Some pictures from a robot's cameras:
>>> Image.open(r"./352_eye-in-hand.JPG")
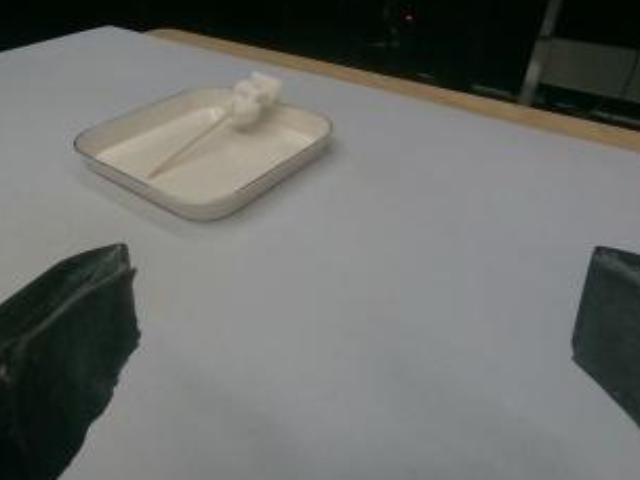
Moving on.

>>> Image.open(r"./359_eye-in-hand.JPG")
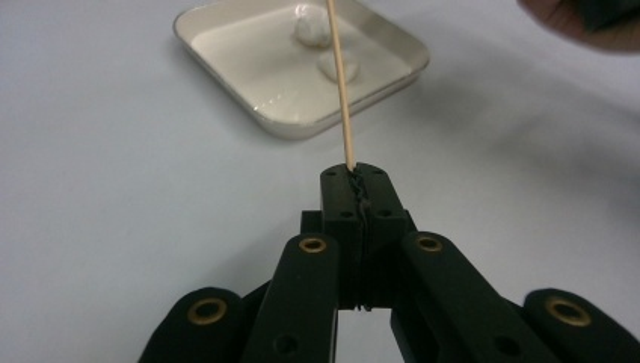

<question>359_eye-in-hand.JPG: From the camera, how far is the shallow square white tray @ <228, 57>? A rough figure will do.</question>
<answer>The camera is 25 cm from the shallow square white tray @ <228, 57>.</answer>
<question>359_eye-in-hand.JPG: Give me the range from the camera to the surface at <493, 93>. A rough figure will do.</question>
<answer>Approximately 26 cm.</answer>
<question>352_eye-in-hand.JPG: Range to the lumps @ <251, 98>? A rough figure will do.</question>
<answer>Looks like 37 cm.</answer>
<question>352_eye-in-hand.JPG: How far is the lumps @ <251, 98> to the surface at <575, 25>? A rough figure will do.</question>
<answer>Roughly 148 cm in a straight line.</answer>
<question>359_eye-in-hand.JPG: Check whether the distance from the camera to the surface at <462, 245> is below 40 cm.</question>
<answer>Yes</answer>
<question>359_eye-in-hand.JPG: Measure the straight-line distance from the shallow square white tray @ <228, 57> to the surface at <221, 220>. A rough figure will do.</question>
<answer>About 14 cm, straight-line.</answer>
